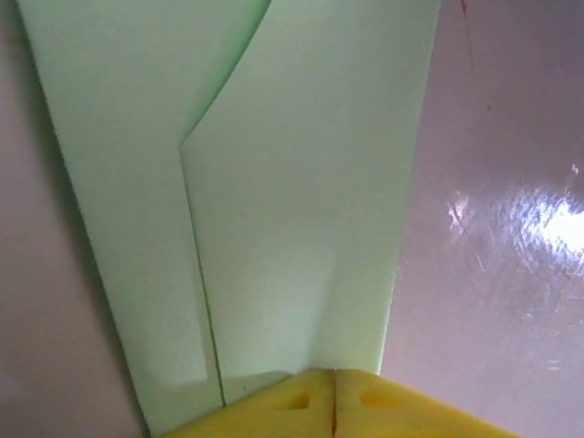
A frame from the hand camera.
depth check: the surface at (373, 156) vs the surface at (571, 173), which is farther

It's the surface at (571, 173).

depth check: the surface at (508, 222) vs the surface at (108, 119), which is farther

It's the surface at (508, 222).

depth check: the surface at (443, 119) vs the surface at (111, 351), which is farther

It's the surface at (443, 119).

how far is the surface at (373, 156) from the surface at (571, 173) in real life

Roughly 88 millimetres.

